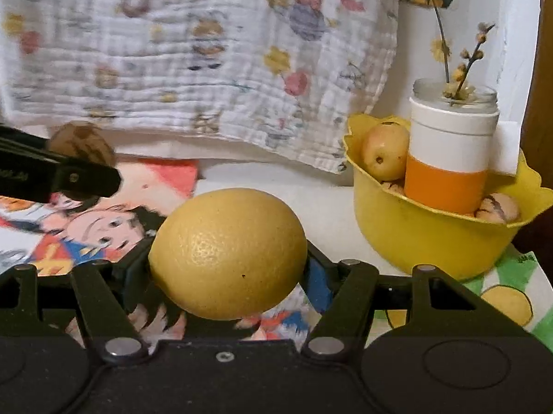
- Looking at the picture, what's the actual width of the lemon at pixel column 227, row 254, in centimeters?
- Roughly 5.7 centimeters.
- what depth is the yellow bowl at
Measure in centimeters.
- About 24.4 centimeters from the camera.
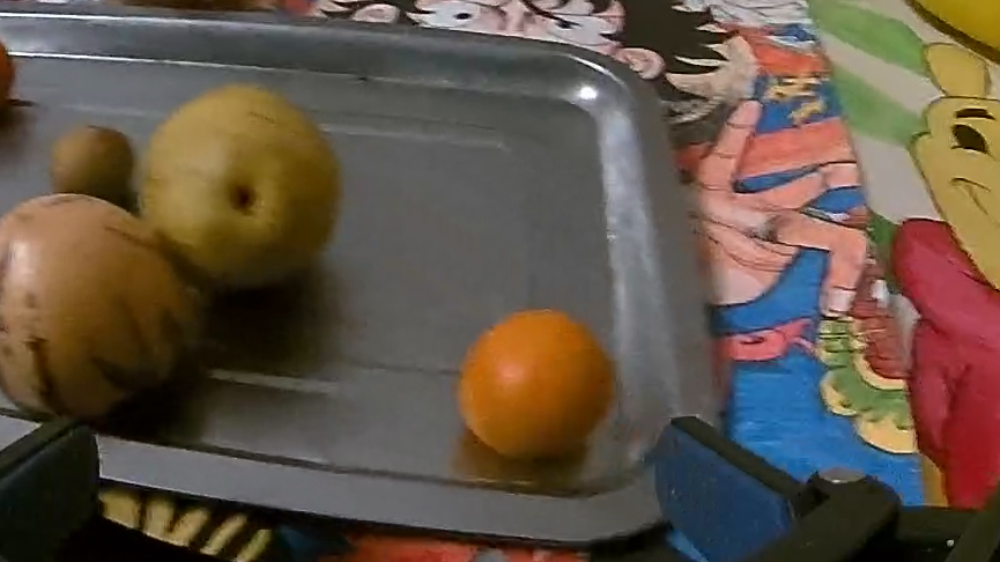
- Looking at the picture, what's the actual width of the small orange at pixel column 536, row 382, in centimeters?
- Roughly 3.4 centimeters.
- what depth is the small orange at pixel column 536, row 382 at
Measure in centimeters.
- About 18.7 centimeters from the camera.
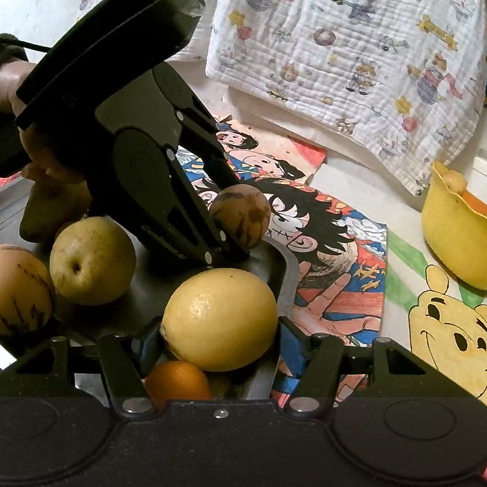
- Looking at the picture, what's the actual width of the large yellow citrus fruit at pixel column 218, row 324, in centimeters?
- Roughly 5.7 centimeters.
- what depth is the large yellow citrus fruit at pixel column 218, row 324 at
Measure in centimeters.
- About 12.8 centimeters from the camera.
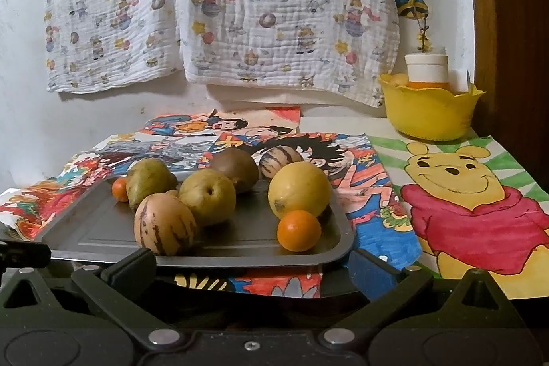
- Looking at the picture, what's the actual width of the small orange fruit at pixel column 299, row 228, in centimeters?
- Roughly 3.4 centimeters.
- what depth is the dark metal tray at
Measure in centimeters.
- About 28.3 centimeters from the camera.
